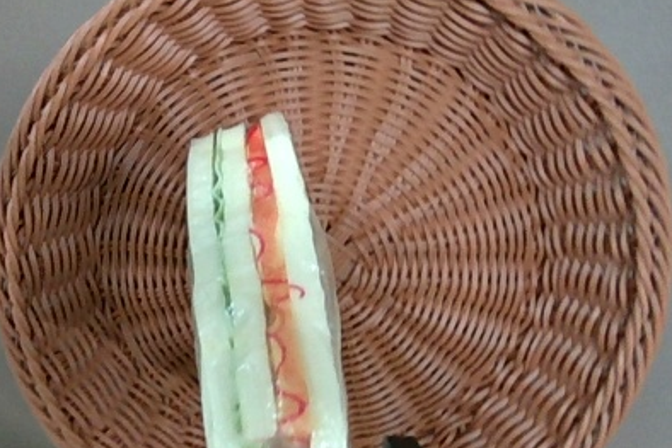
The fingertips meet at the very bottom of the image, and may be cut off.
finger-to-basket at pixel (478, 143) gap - 21.0 centimeters
